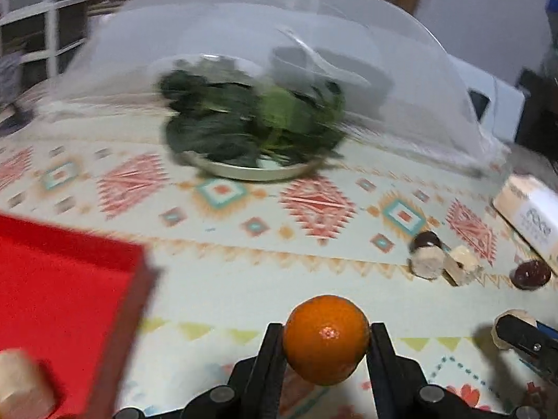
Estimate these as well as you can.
[request] Suppose a robot must pull the red tray seen at (x=87, y=289), not push it, so it lines up with the image centre. Which side of the red tray seen at (x=87, y=289) should the gripper hold, left or right?
[reply] Right
[request] Would lifting the red tray seen at (x=87, y=289) straight up in the picture leave it on the left side of the image?
[reply] Yes
